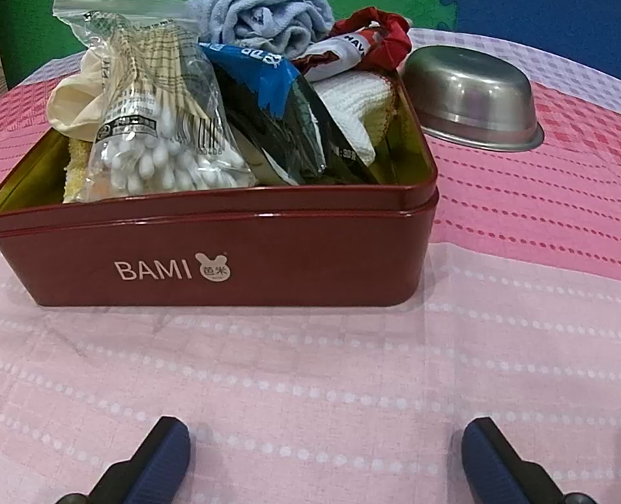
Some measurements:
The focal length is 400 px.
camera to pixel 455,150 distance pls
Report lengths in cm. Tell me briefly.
Along the camera's viewing axis, pixel 455,150 is 23.0 cm out.
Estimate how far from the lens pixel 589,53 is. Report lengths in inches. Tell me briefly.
The estimated depth of pixel 589,53 from the camera is 16.9 in.
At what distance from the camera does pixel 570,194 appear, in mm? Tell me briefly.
The distance from the camera to pixel 570,194 is 204 mm.
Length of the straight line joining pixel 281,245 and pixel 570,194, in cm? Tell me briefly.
The distance separating pixel 281,245 and pixel 570,194 is roughly 18.6 cm.
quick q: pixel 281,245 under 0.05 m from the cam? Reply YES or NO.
NO
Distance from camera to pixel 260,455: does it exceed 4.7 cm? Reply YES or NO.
YES
